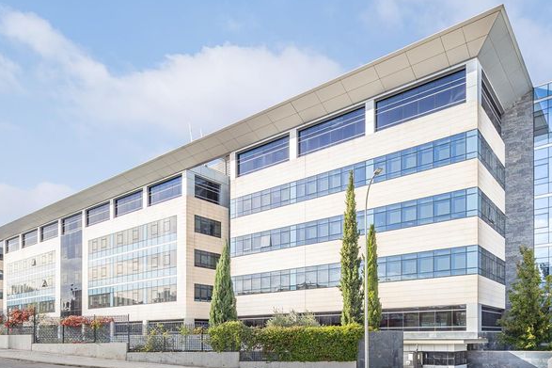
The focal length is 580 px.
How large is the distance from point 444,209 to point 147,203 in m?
32.5

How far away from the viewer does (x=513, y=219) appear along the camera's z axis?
150ft

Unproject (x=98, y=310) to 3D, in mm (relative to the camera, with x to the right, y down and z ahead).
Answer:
(-18532, 13183, 63563)

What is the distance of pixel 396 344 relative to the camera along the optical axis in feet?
99.2

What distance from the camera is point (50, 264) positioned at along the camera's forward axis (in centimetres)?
7361

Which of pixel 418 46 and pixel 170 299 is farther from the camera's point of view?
pixel 170 299

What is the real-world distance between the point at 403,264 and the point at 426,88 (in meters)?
11.7

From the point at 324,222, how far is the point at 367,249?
11.4 meters

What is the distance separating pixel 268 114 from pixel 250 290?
14670 millimetres

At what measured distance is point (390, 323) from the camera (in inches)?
1493

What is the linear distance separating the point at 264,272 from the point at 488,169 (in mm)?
19961

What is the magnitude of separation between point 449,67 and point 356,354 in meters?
19.1

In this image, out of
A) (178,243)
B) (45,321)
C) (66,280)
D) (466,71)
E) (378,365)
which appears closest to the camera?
(378,365)

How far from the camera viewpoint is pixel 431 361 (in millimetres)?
34967

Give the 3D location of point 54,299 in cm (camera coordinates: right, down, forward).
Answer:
(-2593, 1353, 7157)

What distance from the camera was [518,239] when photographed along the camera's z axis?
149ft

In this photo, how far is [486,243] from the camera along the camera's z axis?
119 ft

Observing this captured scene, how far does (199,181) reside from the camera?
53.8 m

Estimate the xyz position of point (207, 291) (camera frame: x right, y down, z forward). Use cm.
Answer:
(-616, 971, 5403)

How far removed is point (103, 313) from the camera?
62.6 metres

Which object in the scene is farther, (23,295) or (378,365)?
(23,295)

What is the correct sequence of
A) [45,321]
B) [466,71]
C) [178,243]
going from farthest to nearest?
[178,243]
[45,321]
[466,71]

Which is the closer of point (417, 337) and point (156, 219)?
point (417, 337)
